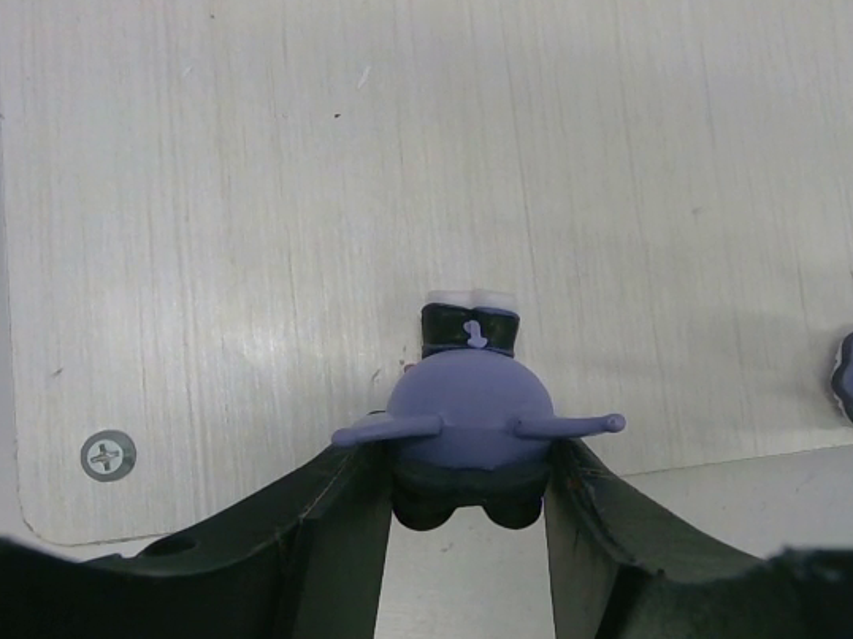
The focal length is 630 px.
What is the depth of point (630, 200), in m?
0.172
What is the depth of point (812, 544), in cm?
54.2
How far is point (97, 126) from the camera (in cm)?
15.3
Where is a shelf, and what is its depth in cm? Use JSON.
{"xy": [462, 164], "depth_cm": 16.6}
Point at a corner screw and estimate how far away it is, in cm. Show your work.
Location: (108, 454)
Endpoints: (81, 456), (135, 456)
Size in pixels = 135 − 81 = 54 px
True size ≈ 1.2 cm
Distance = focal length × true size / size in pixels = 630 × 1.2 / 54 = 14.0 cm
